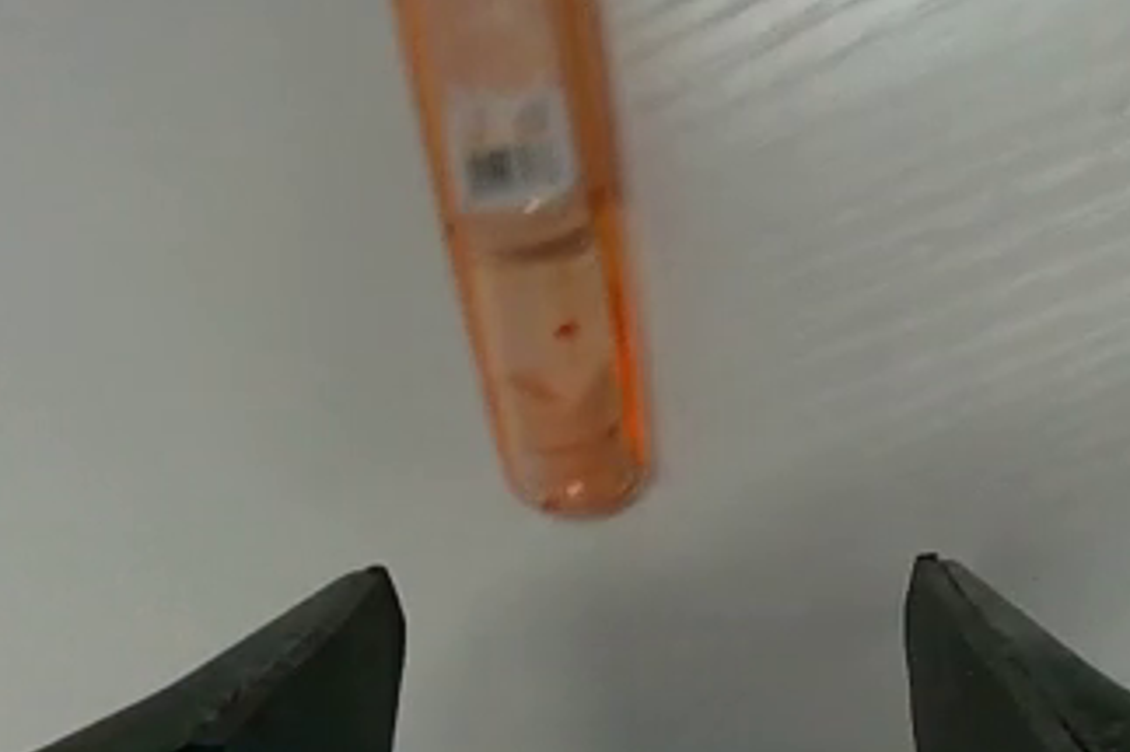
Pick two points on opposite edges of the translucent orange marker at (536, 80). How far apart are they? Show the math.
Actual size ~ 2.7 cm
Edge pixels: (413, 101), (607, 69)
Size in pixels = sqrt((607 - 413)**2 + (101 - 69)**2) = 197 px
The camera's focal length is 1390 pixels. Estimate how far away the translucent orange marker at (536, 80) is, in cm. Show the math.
Distance = focal length * actual size / size in pixels = 1390 * 2.7 / 197 = 19.1 cm
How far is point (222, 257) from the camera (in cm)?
21.2
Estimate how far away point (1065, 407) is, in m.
0.19
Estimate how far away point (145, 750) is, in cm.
9.4
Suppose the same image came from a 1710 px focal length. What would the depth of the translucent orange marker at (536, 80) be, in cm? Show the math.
Distance = focal length * actual size / size in pixels = 1710 * 2.7 / 197 = 23.4 cm
